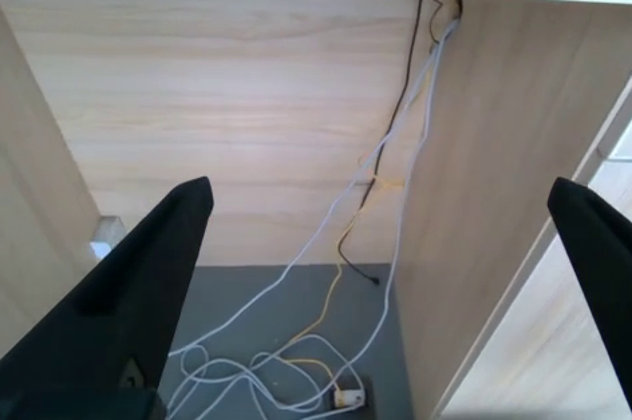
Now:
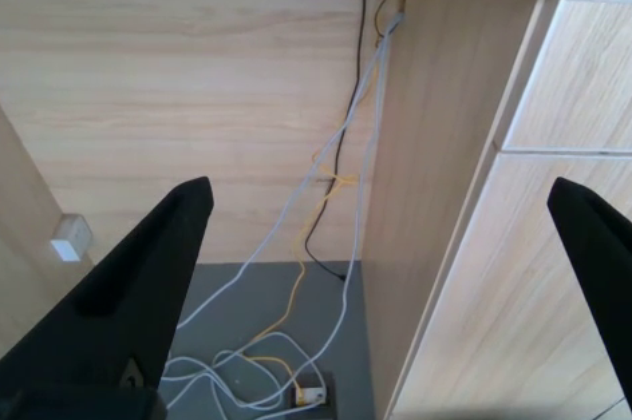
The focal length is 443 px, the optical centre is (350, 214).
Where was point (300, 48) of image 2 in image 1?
[352, 53]
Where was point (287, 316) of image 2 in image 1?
[322, 319]
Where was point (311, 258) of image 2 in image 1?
[344, 261]
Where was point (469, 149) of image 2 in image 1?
[562, 156]
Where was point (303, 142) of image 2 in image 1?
[346, 145]
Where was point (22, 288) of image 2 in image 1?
[66, 291]
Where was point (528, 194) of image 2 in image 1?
[622, 201]
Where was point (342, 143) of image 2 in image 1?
[384, 147]
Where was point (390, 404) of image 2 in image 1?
[438, 406]
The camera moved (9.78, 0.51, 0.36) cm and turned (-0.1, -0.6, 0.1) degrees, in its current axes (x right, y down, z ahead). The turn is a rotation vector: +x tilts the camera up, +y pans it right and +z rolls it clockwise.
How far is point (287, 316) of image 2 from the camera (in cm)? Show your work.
In image 1: (322, 319)
Lens distortion: small
Without the rotation = (322, 319) rotated by (0.1, 0.6, -0.1) degrees = (327, 318)
Parallax in x = 327 - 287 = 40 px
Pixels from centre = 327 - 350 = -23 px
Depth = (focal length * move right - pixels from centre * move ahead) / parallax = (443 * 9.78 - (-23) * 0.36) / 40 = (4332.54 - (-8.28)) / 40 = 4340.82 / 40 = 108.5 cm
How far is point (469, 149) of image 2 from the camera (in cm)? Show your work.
In image 1: (562, 156)
Lens distortion: small
Without the rotation = (562, 156) rotated by (0.1, 0.6, -0.1) degrees = (568, 155)
Parallax in x = 568 - 469 = 99 px
Pixels from centre = 568 - 350 = 218 px
Depth = (focal length * move right - pixels from centre * move ahead) / parallax = (443 * 9.78 - 218 * 0.36) / 99 = (4332.54 - 78.48) / 99 = 4254.06 / 99 = 43.0 cm
